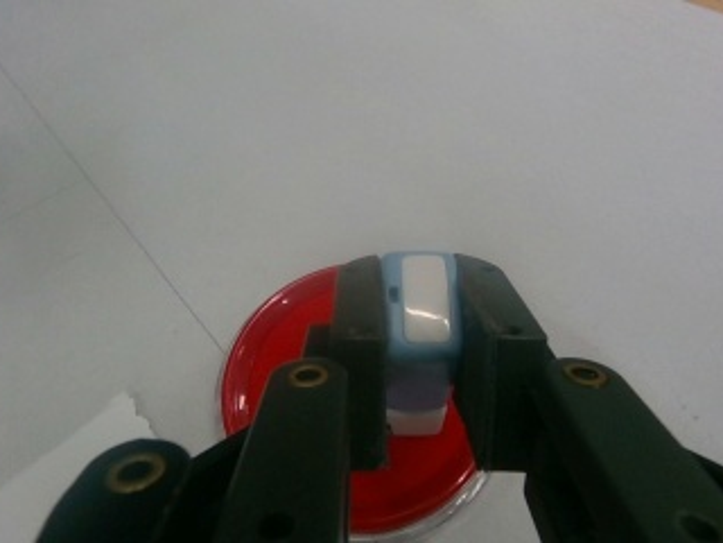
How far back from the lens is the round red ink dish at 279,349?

0.143 m

